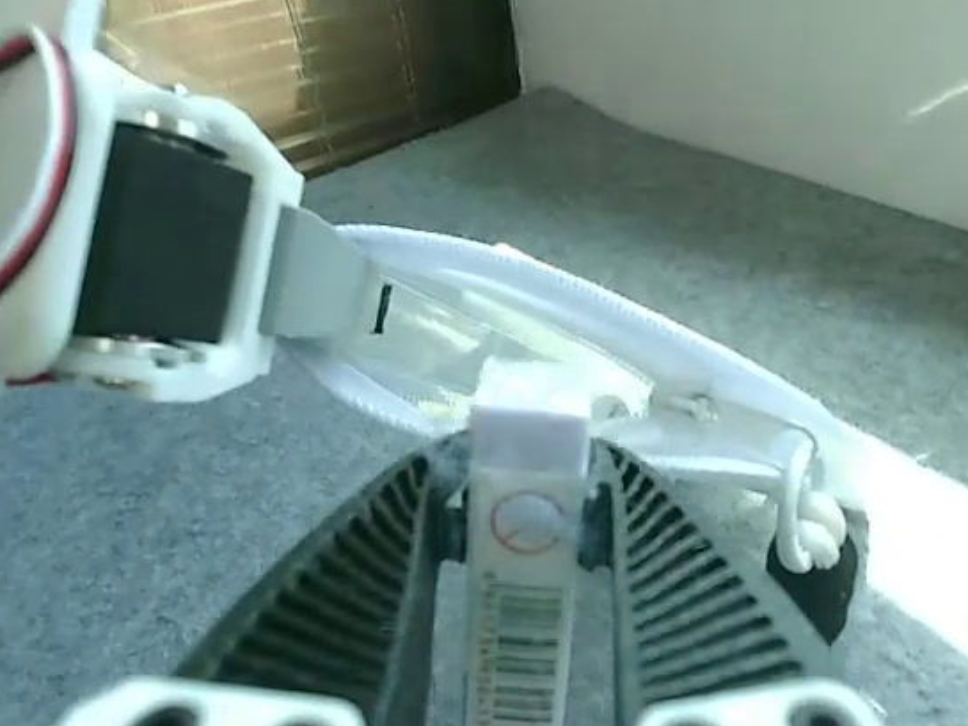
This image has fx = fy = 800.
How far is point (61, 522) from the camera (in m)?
0.360
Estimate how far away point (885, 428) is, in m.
0.348
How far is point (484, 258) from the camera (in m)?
0.180
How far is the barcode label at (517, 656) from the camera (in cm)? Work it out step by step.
Physical size ≈ 1.3 cm
Opposite edges: (479, 654), (562, 660)
Apparent size = √((562 - 479)² + (660 - 654)²) = 83 px
Depth = focal length × physical size / apparent size = 800 × 1.3 / 83 = 12.5 cm
